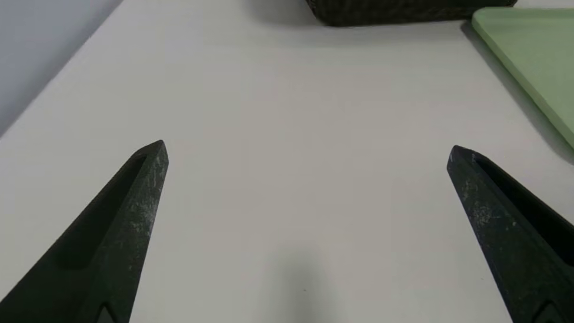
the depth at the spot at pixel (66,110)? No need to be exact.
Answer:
approx. 31 centimeters
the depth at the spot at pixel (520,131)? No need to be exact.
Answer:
approx. 29 centimeters
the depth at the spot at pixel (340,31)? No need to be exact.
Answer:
approx. 42 centimeters
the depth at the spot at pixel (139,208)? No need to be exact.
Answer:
approx. 9 centimeters
